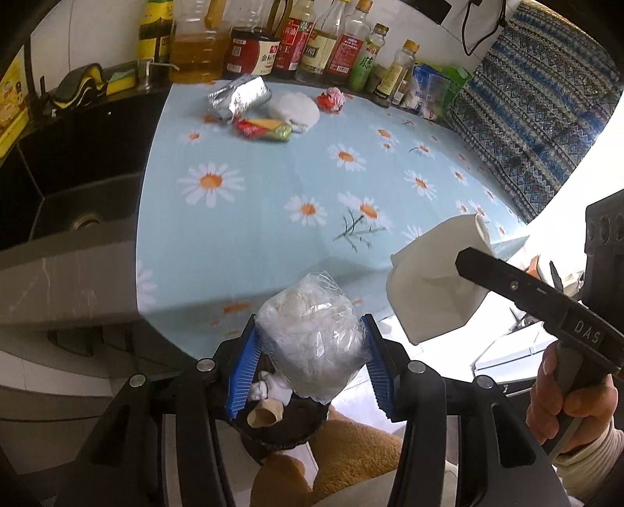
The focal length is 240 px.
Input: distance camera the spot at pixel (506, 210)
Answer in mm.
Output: Its depth is about 484 millimetres.
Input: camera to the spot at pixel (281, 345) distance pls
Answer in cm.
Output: Roughly 9.6 centimetres from the viewpoint.
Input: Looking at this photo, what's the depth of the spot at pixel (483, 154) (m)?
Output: Somewhere near 0.604 metres.
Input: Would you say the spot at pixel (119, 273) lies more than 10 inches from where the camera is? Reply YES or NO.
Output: NO
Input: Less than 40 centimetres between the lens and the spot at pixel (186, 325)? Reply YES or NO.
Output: YES
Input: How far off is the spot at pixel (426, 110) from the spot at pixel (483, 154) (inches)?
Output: My estimate is 9.8 inches.
